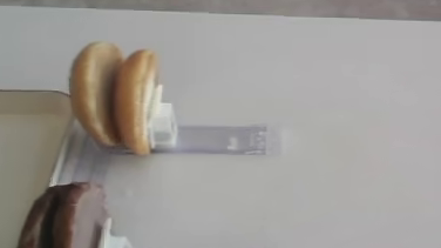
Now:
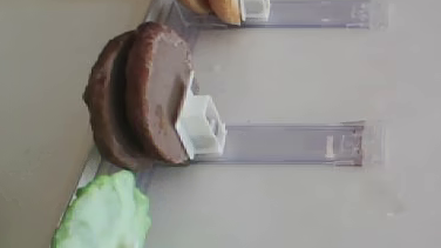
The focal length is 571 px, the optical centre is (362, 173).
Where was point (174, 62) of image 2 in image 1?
[93, 213]
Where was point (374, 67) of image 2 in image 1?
[270, 194]
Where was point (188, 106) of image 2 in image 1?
out of view
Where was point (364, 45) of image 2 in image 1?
[261, 171]
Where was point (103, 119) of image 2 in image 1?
out of view
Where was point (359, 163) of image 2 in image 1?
out of view
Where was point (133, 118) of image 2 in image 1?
out of view
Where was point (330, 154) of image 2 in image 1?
out of view
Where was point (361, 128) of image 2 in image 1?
out of view
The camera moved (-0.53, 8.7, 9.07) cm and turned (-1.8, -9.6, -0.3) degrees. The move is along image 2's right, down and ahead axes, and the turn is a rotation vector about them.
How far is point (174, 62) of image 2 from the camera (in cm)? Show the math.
In image 1: (93, 213)
Lens distortion: small
Without the rotation = (93, 213) rotated by (1.8, 9.6, 0.3) degrees = (202, 192)
Shift in y = 192 - 62 = 130 px
Pixels from centre = 192 - 173 = 19 px
Depth = (focal length * move down - pixels from centre * move ahead) / shift = (571 * 8.7 - 19 * 9.07) / 130 = (4967.7 - 172.33) / 130 = 4795.37 / 130 = 36.9 cm
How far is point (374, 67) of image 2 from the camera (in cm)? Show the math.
In image 1: (270, 194)
Lens distortion: small
Without the rotation = (270, 194) rotated by (1.8, 9.6, 0.3) degrees = (366, 176)
Shift in y = 176 - 67 = 109 px
Pixels from centre = 176 - 173 = 3 px
Depth = (focal length * move down - pixels from centre * move ahead) / shift = (571 * 8.7 - 3 * 9.07) / 109 = (4967.7 - 27.21) / 109 = 4940.49 / 109 = 45.3 cm
